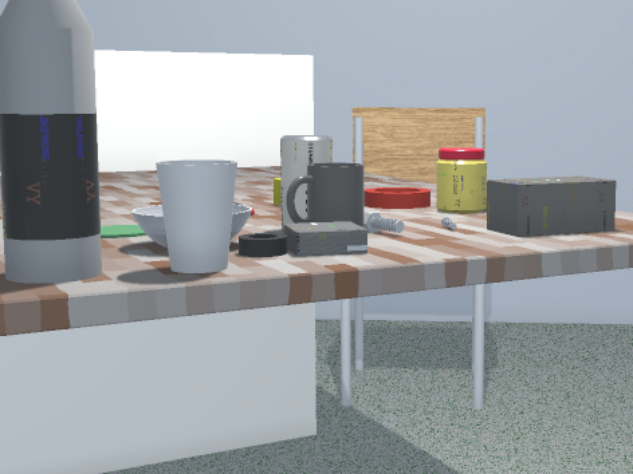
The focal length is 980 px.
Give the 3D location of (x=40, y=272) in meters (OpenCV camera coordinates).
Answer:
(-0.252, 0.032, 0.923)

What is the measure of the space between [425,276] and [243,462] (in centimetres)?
151.2

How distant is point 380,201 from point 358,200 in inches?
13.40

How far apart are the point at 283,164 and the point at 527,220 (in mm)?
312

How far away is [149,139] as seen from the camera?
2315mm

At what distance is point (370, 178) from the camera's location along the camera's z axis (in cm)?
206.3

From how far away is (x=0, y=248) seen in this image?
3.746ft

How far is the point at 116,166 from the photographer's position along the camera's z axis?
7.516 feet

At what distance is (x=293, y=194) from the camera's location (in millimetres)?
1150

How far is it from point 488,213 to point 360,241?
0.252m

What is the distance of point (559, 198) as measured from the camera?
120.4 cm

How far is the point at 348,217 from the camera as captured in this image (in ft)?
3.821

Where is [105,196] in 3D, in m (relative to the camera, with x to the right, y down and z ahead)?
(-0.364, -0.071, 1.729)

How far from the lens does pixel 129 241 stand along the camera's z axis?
46.61 inches

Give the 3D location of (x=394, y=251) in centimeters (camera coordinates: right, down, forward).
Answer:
(8.8, 1.6, 109.2)

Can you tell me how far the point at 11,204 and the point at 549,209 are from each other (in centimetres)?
63.1

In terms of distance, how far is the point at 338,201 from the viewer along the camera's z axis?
1.159 metres
